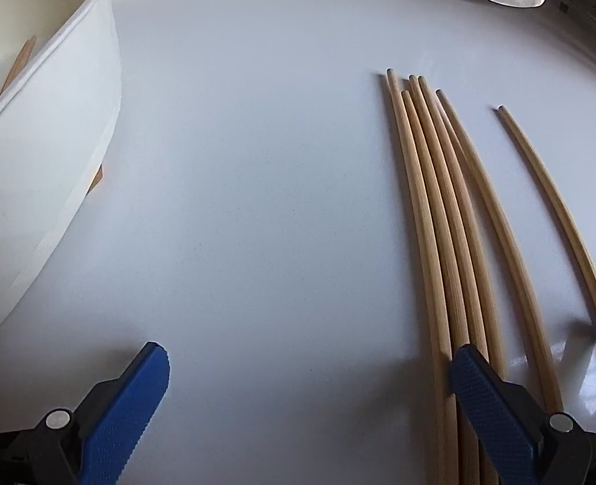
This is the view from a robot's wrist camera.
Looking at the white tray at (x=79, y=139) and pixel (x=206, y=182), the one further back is pixel (x=206, y=182).
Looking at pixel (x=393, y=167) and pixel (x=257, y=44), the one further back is pixel (x=257, y=44).
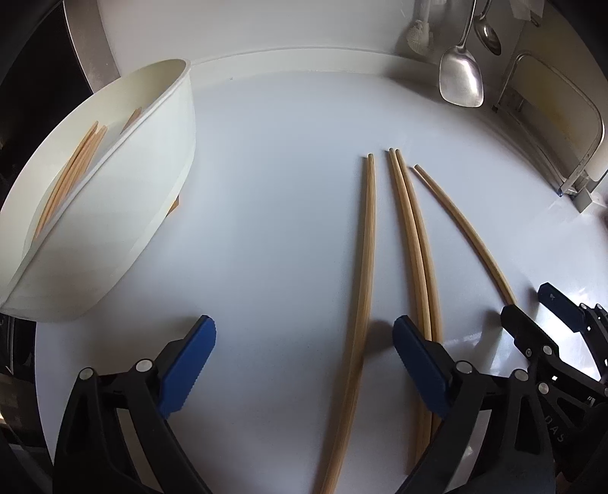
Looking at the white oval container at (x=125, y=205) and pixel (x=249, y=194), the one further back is pixel (x=249, y=194).
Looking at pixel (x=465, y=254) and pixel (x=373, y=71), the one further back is pixel (x=373, y=71).
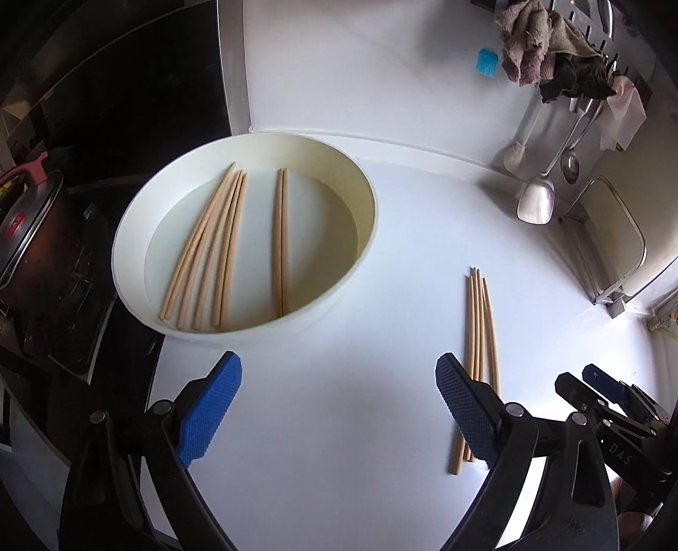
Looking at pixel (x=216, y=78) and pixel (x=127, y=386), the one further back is pixel (x=216, y=78).
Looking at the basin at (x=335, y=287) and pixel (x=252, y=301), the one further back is pixel (x=252, y=301).
